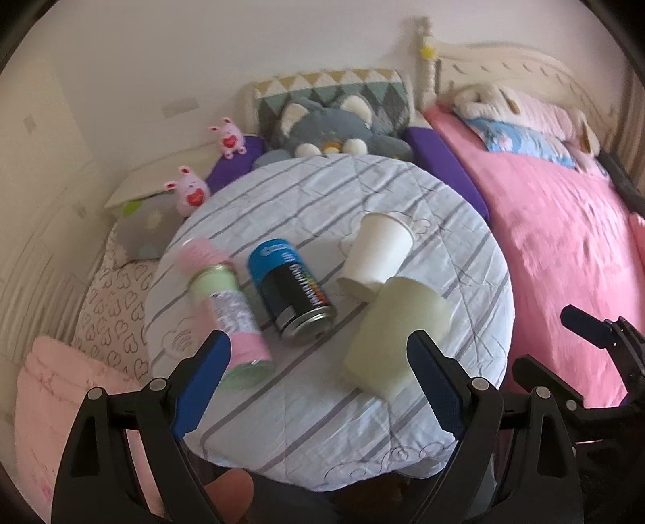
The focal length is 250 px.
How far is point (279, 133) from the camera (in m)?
0.912
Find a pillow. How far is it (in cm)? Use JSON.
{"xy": [330, 120], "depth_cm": 82.4}
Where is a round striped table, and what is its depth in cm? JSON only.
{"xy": [302, 190], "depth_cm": 43.4}
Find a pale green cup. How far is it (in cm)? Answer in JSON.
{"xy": [398, 334], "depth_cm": 19.7}
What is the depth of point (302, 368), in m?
0.251
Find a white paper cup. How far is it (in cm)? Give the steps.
Pixel: (377, 251)
Endpoints: (350, 247), (399, 269)
Apparent size = sqrt((399 - 350)**2 + (269 - 247)**2) = 54 px
Real size ~ 5.9 cm
Distance from the camera = focal length * real size / apparent size = 250 * 5.9 / 54 = 27.3 cm
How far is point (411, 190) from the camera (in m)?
0.399
